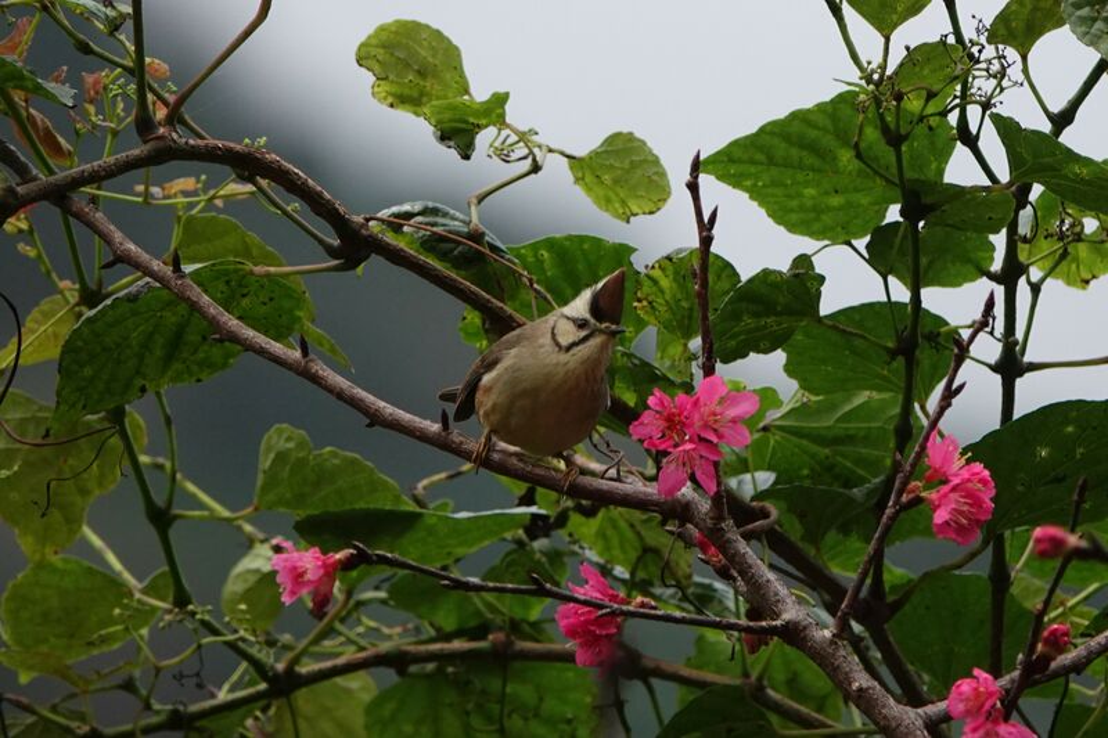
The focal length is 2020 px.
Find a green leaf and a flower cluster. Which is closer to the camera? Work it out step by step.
Green leaf: at (165, 337), depth: about 82.7 cm
Flower cluster: at (694, 432), depth: about 66.4 cm
Depths: 66.4 < 82.7
Closer to the camera: flower cluster
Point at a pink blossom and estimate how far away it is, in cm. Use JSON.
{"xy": [590, 621], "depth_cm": 68.9}
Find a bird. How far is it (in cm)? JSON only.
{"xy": [546, 375], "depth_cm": 82.3}
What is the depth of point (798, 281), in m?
0.80
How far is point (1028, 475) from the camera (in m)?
0.74
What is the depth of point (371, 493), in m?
0.96
